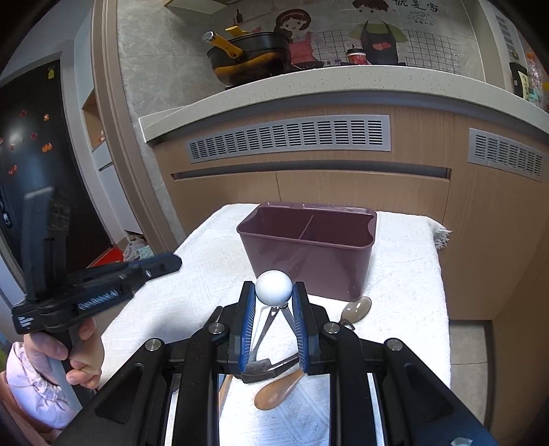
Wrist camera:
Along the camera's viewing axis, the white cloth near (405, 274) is 29cm out.
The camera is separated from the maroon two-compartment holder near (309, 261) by 26cm.
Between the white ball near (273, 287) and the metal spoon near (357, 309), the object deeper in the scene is the metal spoon.
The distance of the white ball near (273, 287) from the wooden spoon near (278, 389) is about 16cm.
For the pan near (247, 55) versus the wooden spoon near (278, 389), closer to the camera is the wooden spoon.
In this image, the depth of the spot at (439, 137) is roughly 30cm.
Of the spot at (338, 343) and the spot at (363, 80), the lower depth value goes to the spot at (338, 343).
